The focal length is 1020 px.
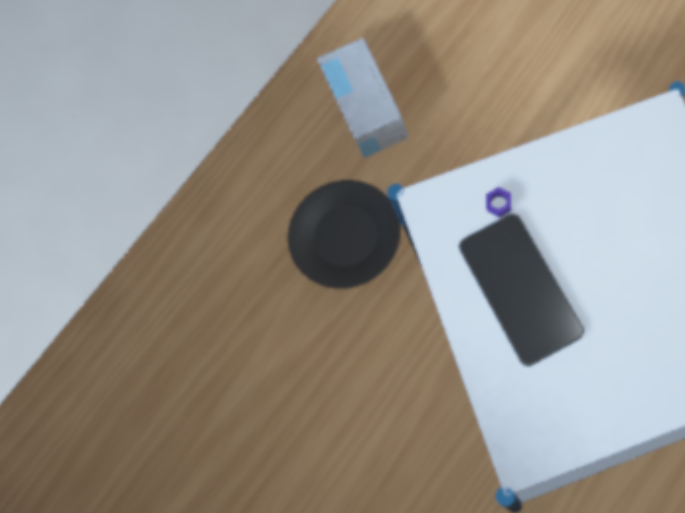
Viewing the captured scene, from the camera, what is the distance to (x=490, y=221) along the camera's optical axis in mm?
1024

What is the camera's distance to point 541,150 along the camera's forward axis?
103.3 cm

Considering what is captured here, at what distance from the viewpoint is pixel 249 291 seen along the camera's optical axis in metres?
1.341

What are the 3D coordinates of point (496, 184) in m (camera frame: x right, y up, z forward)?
(0.157, 0.073, 1.033)

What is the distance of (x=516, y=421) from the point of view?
967mm

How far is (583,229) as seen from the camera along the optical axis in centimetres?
100.3

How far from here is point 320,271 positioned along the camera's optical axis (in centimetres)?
131.8

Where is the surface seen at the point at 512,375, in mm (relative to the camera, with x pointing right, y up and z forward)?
(164, -116, 979)

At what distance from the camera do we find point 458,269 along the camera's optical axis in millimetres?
1017

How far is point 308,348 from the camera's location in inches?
51.40

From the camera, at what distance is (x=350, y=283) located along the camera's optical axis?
1.303m
